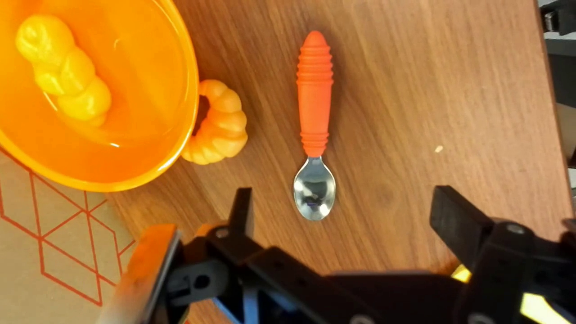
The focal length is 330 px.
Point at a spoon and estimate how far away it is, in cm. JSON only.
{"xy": [314, 126], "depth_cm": 22.6}
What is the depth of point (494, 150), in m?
0.236
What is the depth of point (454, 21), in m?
0.210
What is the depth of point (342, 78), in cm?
23.2
